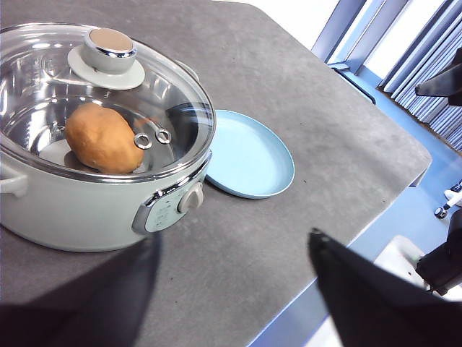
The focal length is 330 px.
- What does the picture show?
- A pot with a clear lid and a brown, potato-like item inside stands on a grey table next to a light blue plate, with blurry dark gripper fingers at the bottom edge.
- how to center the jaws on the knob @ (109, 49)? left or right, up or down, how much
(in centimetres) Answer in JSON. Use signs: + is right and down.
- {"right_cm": -11.3, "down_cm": -7.3}
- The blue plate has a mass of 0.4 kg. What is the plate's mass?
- The plate's mass is 0.4 kg.
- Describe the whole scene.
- A light-coloured pot with a transparent lid sits at the left of a grey tabletop, with a brown lumpy item visible inside it. A pale blue plate lies just to the right of the pot. Two blurry dark gripper fingers reach in from the bottom, and parts of other equipment show beyond the table's edge at the right.
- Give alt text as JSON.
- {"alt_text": "Glass-lidded pot holding a brown lumpy item, beside a pale blue plate on a grey table"}
